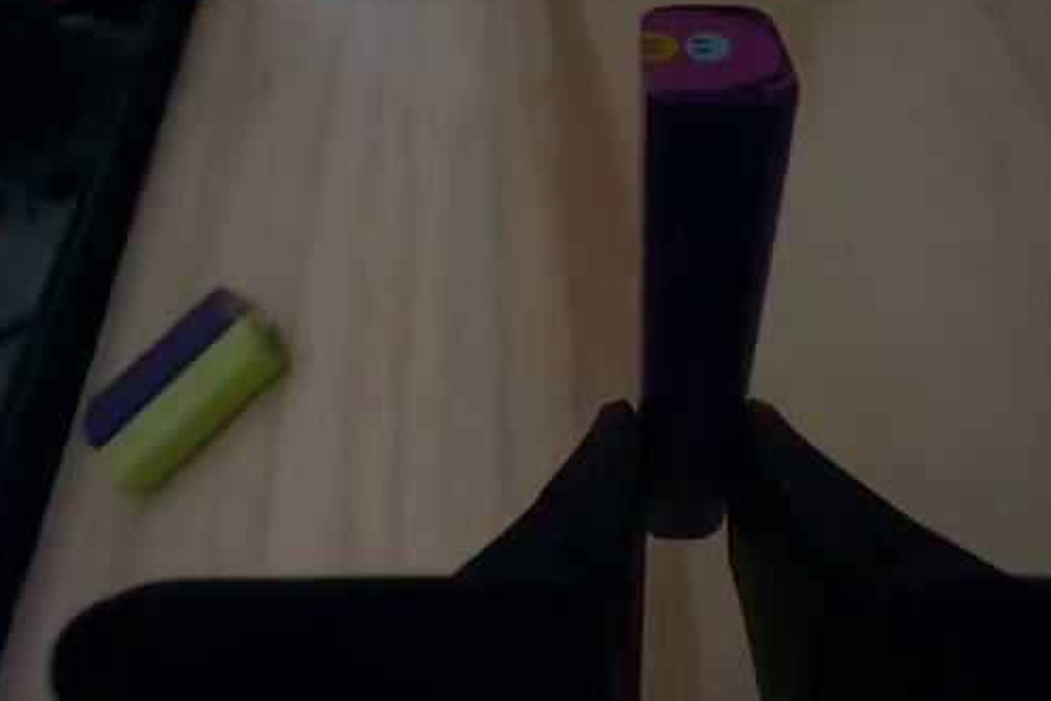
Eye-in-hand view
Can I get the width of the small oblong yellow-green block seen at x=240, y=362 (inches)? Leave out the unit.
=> 0.9
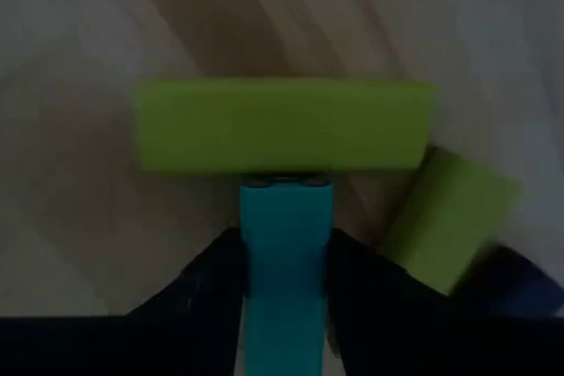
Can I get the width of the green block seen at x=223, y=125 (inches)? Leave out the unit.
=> 0.9
